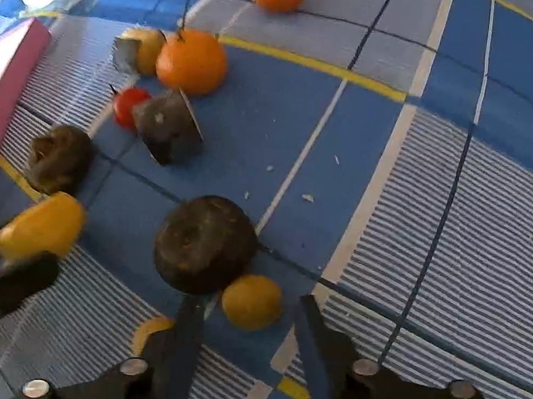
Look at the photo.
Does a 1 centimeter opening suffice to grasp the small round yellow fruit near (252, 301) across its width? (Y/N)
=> N
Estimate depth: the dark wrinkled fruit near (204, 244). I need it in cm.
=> 12.9
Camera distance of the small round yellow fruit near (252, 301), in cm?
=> 12.3
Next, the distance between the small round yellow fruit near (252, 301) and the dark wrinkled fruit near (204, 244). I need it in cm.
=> 2.9
